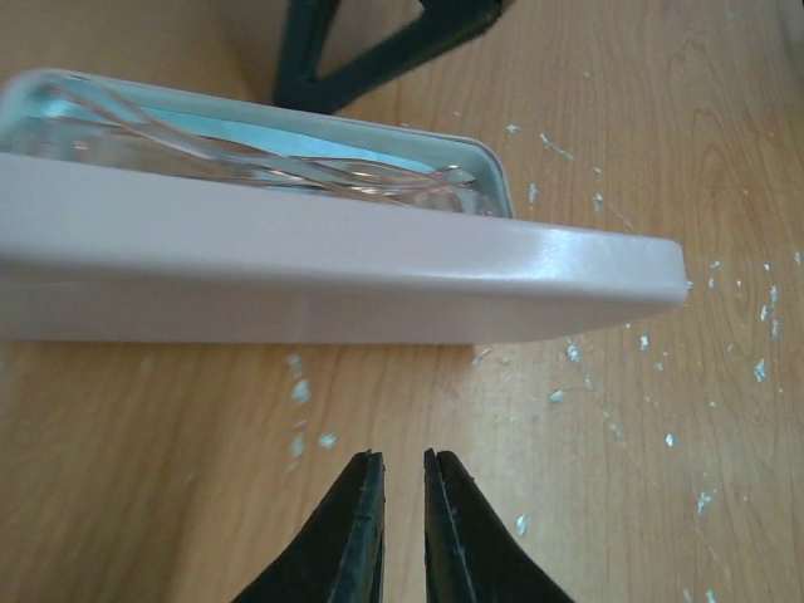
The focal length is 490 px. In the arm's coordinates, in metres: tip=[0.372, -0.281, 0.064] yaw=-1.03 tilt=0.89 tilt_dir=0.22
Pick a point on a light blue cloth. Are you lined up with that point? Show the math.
Light blue cloth: at (269, 131)
Where the gripper would land if lowered straight down: (334, 491)
Offset right in the image ≈ -0.032 m
Offset up in the image ≈ 0.111 m
Image right, in the arm's axes = (cos(yaw), sin(yaw)) = (cos(-1.03), sin(-1.03)) = (0.515, -0.857)
Image up, in the arm's axes = (-sin(yaw), cos(yaw)) = (0.857, 0.515)
Move = offset right × image right + offset up × image up = -0.032 × (0.515, -0.857) + 0.111 × (0.857, 0.515) = (0.079, 0.085) m
Target = tip + move = (0.372, -0.281) + (0.079, 0.085) = (0.451, -0.196) m
Distance to move = √(0.079² + 0.085²) = 0.116 m
Lined up (within 0.02 m)? 0.116 ≥ 0.02, so no
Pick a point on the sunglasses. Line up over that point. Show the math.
Sunglasses: at (319, 168)
Where the gripper would land if lowered straight down: (334, 491)
Offset right in the image ≈ -0.015 m
Offset up in the image ≈ 0.102 m
Image right, in the arm's axes = (cos(yaw), sin(yaw)) = (cos(-1.03), sin(-1.03)) = (0.515, -0.857)
Image up, in the arm's axes = (-sin(yaw), cos(yaw)) = (0.857, 0.515)
Move = offset right × image right + offset up × image up = -0.015 × (0.515, -0.857) + 0.102 × (0.857, 0.515) = (0.080, 0.065) m
Target = tip + move = (0.372, -0.281) + (0.080, 0.065) = (0.452, -0.216) m
Distance to move = √(0.080² + 0.065²) = 0.103 m
Already lined up (within 0.02 m)? 0.103 ≥ 0.02, so no
